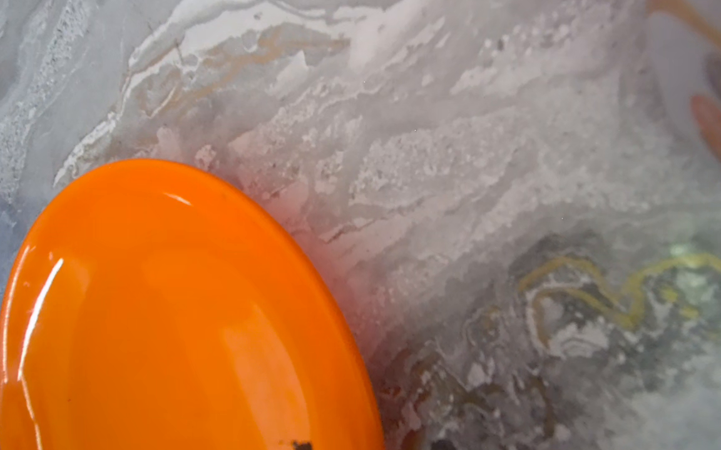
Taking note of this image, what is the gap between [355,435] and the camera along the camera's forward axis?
97 mm

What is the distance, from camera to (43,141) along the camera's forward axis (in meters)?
0.169

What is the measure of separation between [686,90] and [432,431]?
0.089 metres

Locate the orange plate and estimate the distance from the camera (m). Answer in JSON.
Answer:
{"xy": [171, 380], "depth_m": 0.133}

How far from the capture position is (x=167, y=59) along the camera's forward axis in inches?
5.47

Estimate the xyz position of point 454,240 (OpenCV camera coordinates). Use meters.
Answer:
(0.023, 0.003, 0.101)

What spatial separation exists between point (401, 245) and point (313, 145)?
0.036m

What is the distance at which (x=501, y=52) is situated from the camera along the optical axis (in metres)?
0.094

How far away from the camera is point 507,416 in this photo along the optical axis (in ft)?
0.317

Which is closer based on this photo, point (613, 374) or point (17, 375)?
point (613, 374)

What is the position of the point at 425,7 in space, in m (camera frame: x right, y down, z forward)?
(0.016, -0.049, 0.102)

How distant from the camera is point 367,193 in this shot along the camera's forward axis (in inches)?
4.33

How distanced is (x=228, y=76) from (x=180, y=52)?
2.2 centimetres

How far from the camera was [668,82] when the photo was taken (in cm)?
8.1

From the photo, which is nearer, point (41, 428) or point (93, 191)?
point (93, 191)

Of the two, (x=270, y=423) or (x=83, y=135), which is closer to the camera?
(x=270, y=423)

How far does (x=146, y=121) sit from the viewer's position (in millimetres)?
144

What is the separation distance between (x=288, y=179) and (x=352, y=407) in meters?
0.059
